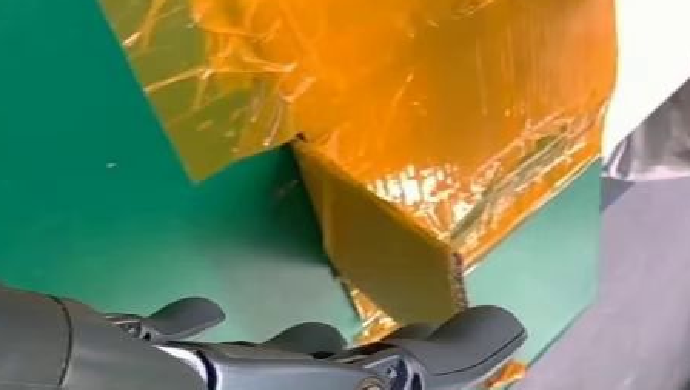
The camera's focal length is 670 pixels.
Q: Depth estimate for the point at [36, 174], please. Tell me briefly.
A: Approximately 27.1 cm.
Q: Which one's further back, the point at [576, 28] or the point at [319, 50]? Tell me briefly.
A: The point at [576, 28] sits farther back.
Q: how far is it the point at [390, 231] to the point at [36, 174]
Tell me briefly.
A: It comes to 17.4 cm.
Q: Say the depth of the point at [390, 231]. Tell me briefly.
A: Maybe 34.9 cm.
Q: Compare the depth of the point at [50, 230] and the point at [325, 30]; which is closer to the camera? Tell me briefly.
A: The point at [50, 230] is closer.
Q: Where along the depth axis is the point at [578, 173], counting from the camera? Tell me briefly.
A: It's about 70.0 cm away.
